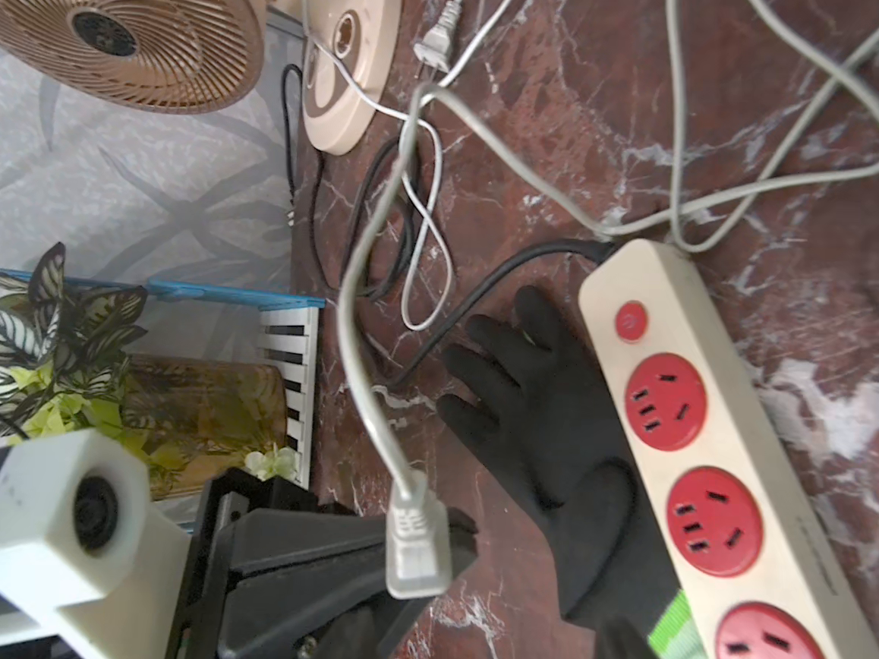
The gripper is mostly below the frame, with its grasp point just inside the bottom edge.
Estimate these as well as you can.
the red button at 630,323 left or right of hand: Right.
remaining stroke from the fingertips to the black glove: 171 millimeters.
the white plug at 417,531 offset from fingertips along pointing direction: 44 millimeters.
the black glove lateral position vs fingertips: Right: 31 millimeters.
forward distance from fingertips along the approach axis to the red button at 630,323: 141 millimeters.
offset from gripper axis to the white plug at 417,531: Left: 18 millimeters / down: 20 millimeters.
